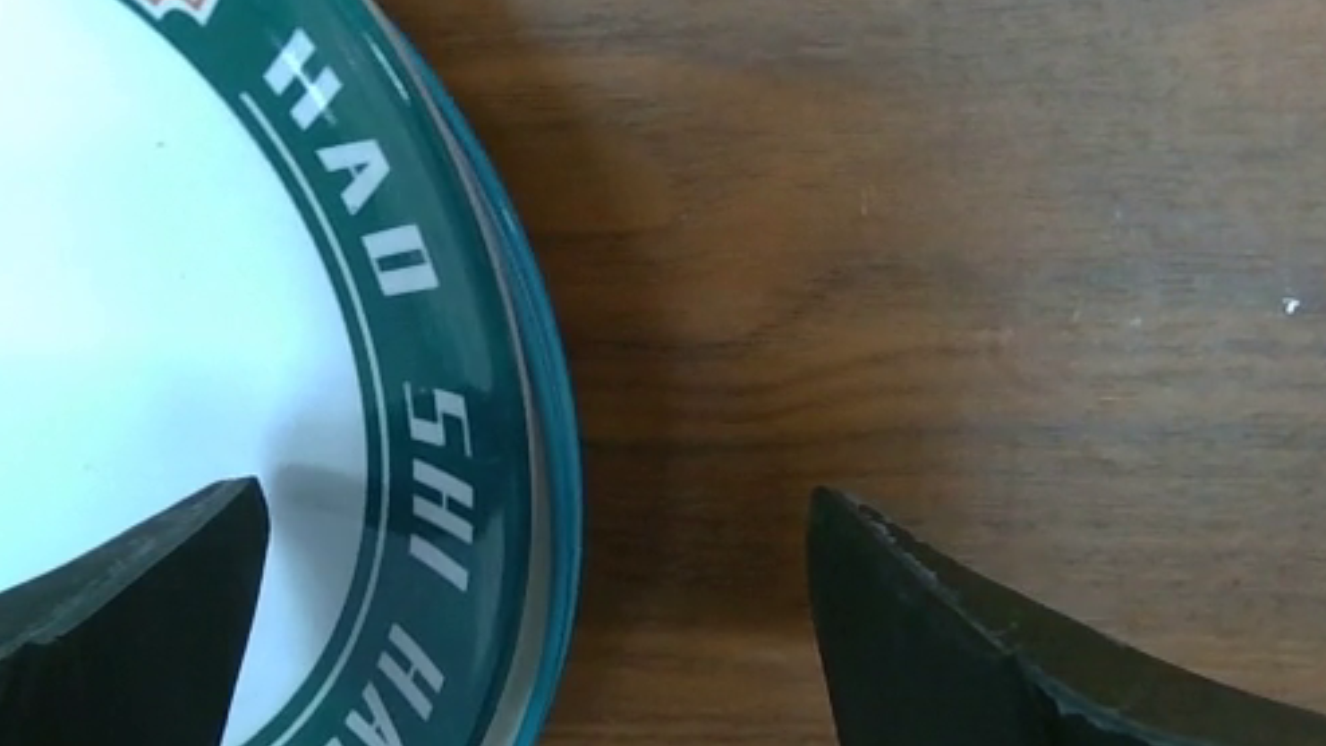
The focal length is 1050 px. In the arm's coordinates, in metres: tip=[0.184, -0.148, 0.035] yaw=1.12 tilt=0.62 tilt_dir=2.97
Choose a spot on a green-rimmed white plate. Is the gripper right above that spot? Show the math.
Green-rimmed white plate: pixel (103, 218)
Going straight down, the gripper lands at: (531, 514)
Gap right in the image ≈ -0.063 m
Gap up in the image ≈ 0.039 m
Image right, in the arm's axes = (cos(yaw), sin(yaw)) = (cos(1.12), sin(1.12)) = (0.436, 0.900)
Image up, in the arm's axes = (-sin(yaw), cos(yaw)) = (-0.900, 0.436)
Move = gap right * image right + gap up * image up = -0.063 * (0.436, 0.900) + 0.039 * (-0.900, 0.436) = (-0.063, -0.040) m
Goal = tip + move = (0.184, -0.148) + (-0.063, -0.040) = (0.121, -0.188) m
Length of the move = sqrt((-0.063)^2 + (-0.040)^2) = 0.075 m
Lined up (within 0.02 m)? 0.075 >= 0.02, so no
